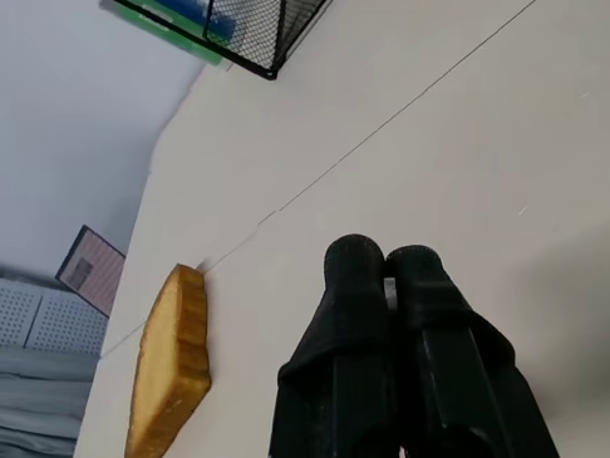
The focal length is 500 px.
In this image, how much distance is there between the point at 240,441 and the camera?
0.261 meters

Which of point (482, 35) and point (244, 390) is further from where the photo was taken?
point (244, 390)

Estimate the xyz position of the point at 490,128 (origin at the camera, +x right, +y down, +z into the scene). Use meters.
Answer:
(0.066, -0.036, 0.175)

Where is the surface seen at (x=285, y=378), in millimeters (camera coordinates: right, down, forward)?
(-3, 20, 68)

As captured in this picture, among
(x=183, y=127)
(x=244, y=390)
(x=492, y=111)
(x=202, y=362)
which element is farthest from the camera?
(x=183, y=127)

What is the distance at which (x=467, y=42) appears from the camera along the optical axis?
0.669 ft

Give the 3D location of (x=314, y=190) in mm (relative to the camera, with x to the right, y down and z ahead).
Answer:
(5, -22, 283)

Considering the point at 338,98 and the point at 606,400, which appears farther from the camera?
the point at 338,98

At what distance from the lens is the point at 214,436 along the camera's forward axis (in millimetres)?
292

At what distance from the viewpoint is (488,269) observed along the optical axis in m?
0.154

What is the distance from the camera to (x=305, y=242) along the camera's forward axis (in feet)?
0.889

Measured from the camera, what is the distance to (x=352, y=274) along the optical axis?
0.083 m

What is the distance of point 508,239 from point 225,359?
0.700 feet

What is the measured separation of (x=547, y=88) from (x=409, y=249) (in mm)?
98

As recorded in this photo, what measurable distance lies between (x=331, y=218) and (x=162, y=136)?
26.26 inches

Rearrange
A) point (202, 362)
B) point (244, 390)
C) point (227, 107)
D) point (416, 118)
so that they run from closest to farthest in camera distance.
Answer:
point (416, 118), point (244, 390), point (202, 362), point (227, 107)

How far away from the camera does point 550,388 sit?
0.124 m

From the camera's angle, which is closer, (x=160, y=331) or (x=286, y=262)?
(x=286, y=262)

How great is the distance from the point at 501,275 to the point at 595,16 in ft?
0.285

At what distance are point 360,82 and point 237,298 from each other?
0.514ft

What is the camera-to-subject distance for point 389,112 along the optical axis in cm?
24.0

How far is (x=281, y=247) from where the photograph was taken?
0.295 metres

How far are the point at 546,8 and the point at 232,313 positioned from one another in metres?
0.246
